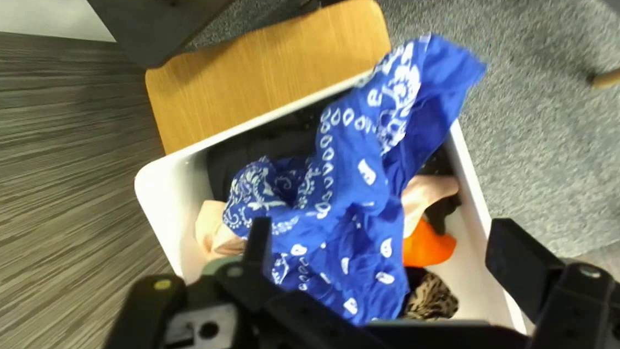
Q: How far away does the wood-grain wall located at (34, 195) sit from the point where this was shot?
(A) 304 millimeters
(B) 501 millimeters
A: B
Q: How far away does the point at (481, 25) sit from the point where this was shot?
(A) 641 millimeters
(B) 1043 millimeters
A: B
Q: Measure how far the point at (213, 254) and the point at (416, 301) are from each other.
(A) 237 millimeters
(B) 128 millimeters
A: A
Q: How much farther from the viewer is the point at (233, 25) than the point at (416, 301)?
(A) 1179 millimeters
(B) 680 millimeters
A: B
